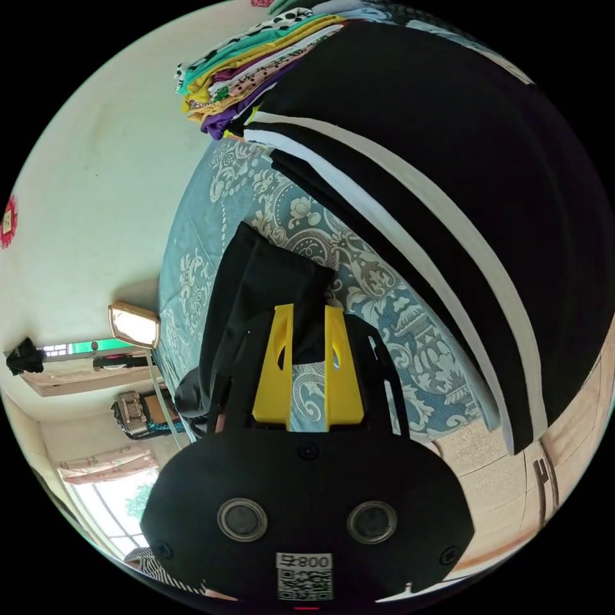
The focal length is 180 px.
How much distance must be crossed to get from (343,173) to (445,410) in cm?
19.6

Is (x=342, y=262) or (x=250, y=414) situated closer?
(x=250, y=414)

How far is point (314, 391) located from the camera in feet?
0.70

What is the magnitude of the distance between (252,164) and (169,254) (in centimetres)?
58.2

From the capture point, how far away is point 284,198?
222 millimetres

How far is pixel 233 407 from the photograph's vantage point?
0.197ft

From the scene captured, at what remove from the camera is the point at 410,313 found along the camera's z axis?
0.480 ft

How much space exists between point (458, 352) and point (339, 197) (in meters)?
0.13

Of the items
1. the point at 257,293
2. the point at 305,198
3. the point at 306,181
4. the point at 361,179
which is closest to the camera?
the point at 361,179

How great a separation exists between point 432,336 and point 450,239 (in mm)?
115

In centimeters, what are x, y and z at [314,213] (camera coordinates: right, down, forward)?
(0.5, -12.0, 19.9)

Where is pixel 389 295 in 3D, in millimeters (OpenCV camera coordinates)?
(74, -16, 157)

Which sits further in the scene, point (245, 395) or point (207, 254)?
point (207, 254)

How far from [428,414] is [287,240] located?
25.5 centimetres

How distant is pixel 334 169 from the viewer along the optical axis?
60mm

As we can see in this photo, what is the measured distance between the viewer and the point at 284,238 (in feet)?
0.75

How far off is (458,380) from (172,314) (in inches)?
33.87

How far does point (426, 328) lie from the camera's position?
5.47 inches

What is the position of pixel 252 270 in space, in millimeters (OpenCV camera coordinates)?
(-84, -62, 248)

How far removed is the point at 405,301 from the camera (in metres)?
0.15

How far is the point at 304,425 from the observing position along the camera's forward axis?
0.23 meters

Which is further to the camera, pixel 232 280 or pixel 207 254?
pixel 207 254

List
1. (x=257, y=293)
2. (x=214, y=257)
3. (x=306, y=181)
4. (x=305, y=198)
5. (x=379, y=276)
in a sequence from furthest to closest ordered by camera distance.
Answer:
(x=214, y=257) → (x=257, y=293) → (x=305, y=198) → (x=379, y=276) → (x=306, y=181)
